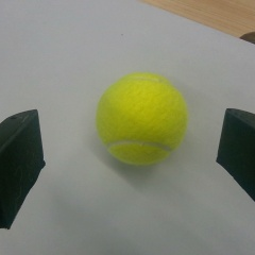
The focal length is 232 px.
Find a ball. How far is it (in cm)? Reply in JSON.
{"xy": [143, 117], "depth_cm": 14.1}
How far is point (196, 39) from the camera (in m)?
0.234
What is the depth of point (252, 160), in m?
0.083
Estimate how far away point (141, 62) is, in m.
0.234
